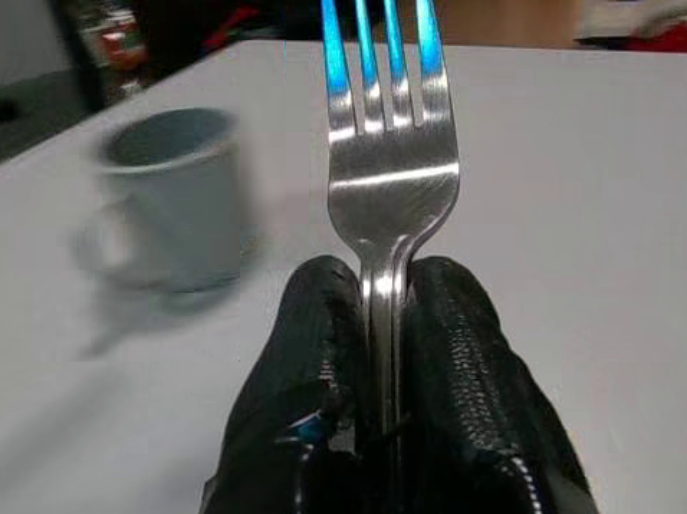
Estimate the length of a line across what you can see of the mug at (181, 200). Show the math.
Real span ≈ 6.0 cm
Opposite edges: (118, 200), (242, 200)
Span in the image = 242 − 118 = 124 px
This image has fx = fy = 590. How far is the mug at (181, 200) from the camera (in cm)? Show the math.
Depth = focal length × real span / span in the image = 590 × 6.0 / 124 = 28.5 cm
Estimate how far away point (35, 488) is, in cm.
24.6
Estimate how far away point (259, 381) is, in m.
0.070
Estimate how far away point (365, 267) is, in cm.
10.4
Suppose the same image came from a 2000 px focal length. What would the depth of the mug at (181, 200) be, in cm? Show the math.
Depth = focal length × real span / span in the image = 2000 × 6.0 / 124 = 96.8 cm
